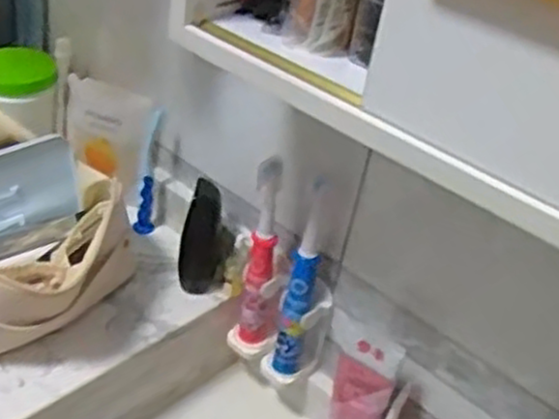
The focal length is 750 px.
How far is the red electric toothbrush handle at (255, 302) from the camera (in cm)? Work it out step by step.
Opposite edges: (273, 235), (244, 358)
True size ≈ 11.9 cm
Size in pixels = √((273 − 244)² + (358 − 235)²) = 126 px
Distance = focal length × true size ÷ size in pixels = 750 × 11.9 ÷ 126 = 70.8 cm
